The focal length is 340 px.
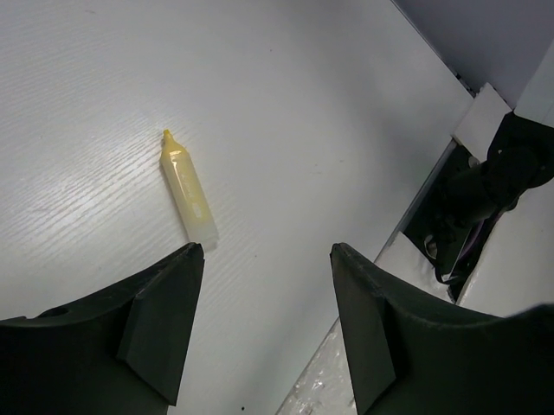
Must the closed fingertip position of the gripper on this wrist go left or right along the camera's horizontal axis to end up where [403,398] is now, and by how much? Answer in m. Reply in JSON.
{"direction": "right", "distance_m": 0.032}

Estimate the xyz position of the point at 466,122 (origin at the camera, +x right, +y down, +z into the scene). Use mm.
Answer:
(283, -137, 509)

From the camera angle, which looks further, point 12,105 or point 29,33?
point 29,33

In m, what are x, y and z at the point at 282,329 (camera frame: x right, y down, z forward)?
(0.003, 0.097, 0.280)

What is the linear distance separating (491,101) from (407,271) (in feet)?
1.271

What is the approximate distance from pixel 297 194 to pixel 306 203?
0.013 meters

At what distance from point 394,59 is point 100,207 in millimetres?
441

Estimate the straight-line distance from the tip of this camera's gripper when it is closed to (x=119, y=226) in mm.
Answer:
150

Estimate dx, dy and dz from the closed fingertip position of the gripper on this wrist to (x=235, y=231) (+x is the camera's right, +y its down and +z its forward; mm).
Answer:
(-32, 0, 140)

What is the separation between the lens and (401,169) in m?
0.414

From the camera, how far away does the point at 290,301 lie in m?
0.291

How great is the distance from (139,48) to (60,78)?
0.247ft

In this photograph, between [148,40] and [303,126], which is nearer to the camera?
[148,40]

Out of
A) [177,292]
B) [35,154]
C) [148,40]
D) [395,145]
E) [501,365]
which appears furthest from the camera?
[395,145]

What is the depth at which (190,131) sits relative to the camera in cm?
30.2

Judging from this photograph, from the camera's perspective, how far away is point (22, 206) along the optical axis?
0.226 metres

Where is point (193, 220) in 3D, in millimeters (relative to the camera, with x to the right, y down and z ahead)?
(-68, 6, 267)

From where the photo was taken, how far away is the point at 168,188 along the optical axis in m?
0.276

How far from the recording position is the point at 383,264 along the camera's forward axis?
1.153 feet

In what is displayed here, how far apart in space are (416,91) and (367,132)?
14.5 centimetres

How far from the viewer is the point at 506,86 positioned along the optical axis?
1.882 feet

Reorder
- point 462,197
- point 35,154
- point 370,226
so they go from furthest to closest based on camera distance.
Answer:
1. point 462,197
2. point 370,226
3. point 35,154

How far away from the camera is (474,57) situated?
0.573 metres

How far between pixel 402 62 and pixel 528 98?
226 millimetres

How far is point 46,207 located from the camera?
0.761ft

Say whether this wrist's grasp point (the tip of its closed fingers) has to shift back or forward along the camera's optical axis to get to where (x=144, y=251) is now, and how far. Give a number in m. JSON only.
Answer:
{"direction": "forward", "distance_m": 0.103}

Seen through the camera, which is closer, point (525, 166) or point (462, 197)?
point (525, 166)
